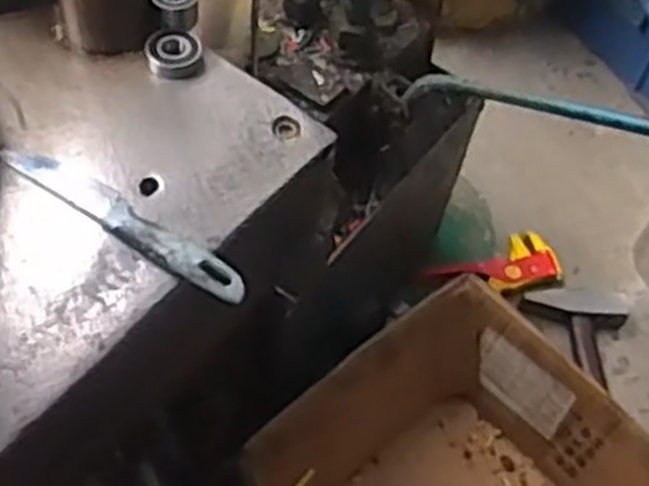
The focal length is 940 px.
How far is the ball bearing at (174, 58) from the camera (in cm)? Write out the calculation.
Opposite edges: (144, 54), (205, 54)
Real size ≈ 4.3 cm
Size in the image = 205 - 144 = 61 px
Distance from the camera = focal length · real size / size in the image = 940 · 4.3 / 61 = 66.3 cm
